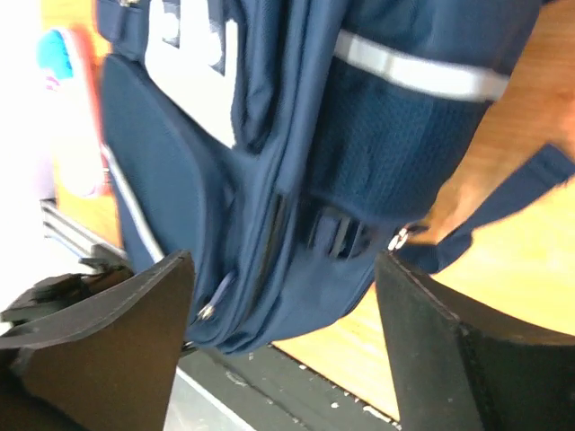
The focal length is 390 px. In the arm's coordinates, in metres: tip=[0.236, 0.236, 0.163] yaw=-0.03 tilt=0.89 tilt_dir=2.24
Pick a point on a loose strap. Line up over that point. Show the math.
Loose strap: pixel (517, 193)
Where the gripper would land: (352, 224)
Gap right in the image ≈ 0.061 m
Gap up in the image ≈ 0.010 m
Image right, in the arm's axes = (cos(yaw), sin(yaw)) = (cos(-0.03), sin(-0.03)) = (1.000, -0.030)
Image up, in the arm's axes = (-sin(yaw), cos(yaw)) = (0.030, 1.000)
Move = gap right × image right + gap up × image up = 0.061 × (1.000, -0.030) + 0.010 × (0.030, 1.000) = (0.061, 0.008) m
Target = tip + move = (0.236, 0.236) + (0.061, 0.008) = (0.297, 0.244) m
Length of the move = √(0.061² + 0.008²) = 0.062 m
Already lined up (within 0.02 m)? 0.062 ≥ 0.02, so no
